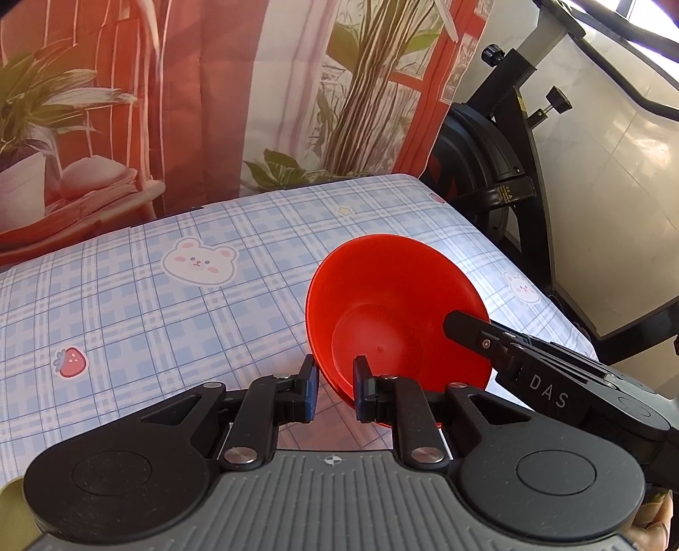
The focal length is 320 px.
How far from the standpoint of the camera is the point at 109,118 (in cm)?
23.1

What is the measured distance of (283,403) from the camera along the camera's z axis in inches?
3.73

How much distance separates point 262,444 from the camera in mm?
64

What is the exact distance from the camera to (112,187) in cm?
29.3

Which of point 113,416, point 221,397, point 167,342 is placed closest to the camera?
point 221,397

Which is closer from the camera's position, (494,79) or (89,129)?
(89,129)

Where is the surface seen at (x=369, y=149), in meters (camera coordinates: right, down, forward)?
(0.055, -0.220, 0.470)

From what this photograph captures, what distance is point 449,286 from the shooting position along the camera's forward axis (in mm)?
204

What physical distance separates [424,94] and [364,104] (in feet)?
0.376

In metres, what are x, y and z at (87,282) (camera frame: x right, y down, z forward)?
(-0.198, -0.004, 0.198)

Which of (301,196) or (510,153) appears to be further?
(510,153)

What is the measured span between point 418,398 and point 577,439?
1.88 inches

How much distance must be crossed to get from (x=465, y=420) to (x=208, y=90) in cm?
36.7

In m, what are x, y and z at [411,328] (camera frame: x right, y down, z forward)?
(0.054, 0.029, 0.220)

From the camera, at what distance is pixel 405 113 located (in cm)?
43.7

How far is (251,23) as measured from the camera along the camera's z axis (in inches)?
9.28

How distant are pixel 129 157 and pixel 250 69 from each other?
167 millimetres

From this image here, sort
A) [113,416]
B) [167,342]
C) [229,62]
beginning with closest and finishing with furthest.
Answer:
[113,416]
[167,342]
[229,62]

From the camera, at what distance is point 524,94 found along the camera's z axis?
45.9 centimetres

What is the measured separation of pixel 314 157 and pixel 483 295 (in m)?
0.301

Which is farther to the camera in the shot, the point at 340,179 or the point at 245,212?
the point at 340,179

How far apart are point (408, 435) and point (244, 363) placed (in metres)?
0.151

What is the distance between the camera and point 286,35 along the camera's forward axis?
0.266m
